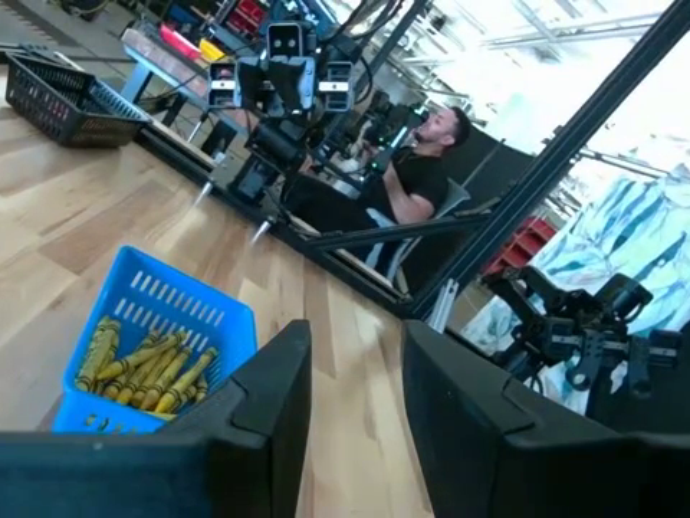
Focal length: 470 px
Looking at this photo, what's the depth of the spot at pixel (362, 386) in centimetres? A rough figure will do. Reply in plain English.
It's about 54 centimeters away.
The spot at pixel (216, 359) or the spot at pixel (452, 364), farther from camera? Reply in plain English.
The spot at pixel (216, 359) is the more distant one.
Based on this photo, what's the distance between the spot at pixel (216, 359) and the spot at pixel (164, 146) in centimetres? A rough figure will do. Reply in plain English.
It's about 47 centimeters.
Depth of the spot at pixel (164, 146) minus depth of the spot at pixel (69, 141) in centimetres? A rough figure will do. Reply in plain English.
Around 19 centimeters deeper.
